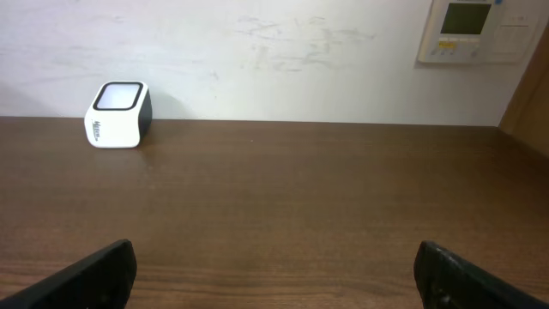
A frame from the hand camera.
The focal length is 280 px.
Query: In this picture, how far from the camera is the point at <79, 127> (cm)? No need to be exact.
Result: Looks like 56 cm.
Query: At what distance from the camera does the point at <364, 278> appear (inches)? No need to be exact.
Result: I'd estimate 11 in.
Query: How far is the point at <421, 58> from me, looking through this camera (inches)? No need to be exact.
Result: About 22 in from the camera.
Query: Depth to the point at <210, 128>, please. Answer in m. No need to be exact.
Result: The point at <210, 128> sits about 0.58 m away.
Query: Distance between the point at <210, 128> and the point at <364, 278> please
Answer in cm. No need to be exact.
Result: Around 41 cm, point to point.
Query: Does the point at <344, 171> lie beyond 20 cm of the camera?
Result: Yep.
